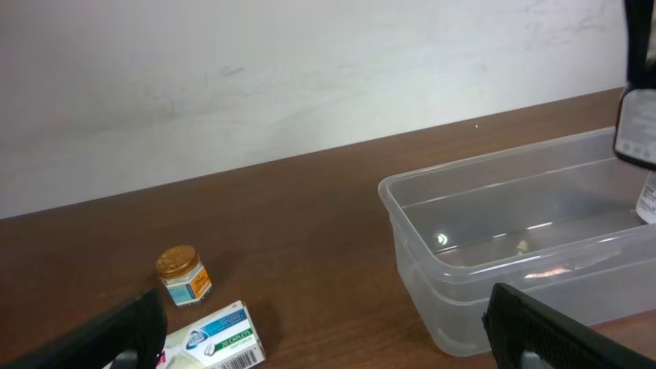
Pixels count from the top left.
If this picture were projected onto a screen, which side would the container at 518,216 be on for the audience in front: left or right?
right
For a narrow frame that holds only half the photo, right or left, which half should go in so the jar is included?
left
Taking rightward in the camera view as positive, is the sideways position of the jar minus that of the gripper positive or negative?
negative
